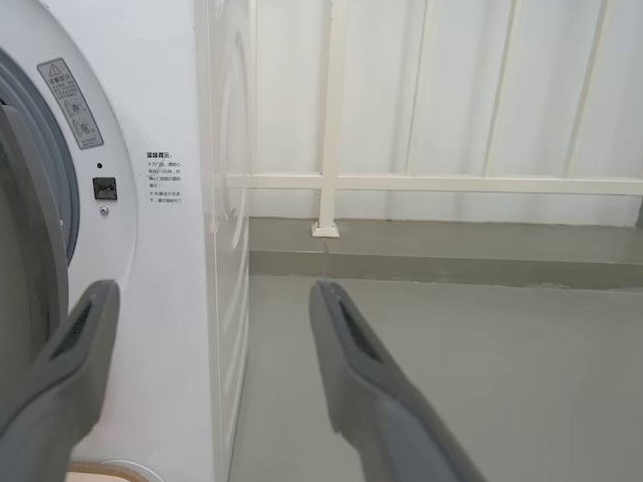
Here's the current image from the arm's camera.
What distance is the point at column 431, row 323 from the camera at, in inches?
Approximately 49.0 in.

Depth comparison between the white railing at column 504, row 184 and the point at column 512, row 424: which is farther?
It's the white railing at column 504, row 184.

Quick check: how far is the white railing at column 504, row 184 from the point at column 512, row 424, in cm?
Roughly 77.6 cm.

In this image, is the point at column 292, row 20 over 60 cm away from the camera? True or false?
true

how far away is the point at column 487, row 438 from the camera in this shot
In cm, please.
Roughly 89.5 cm from the viewpoint.

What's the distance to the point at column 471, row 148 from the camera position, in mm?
Estimated at 1561 mm.

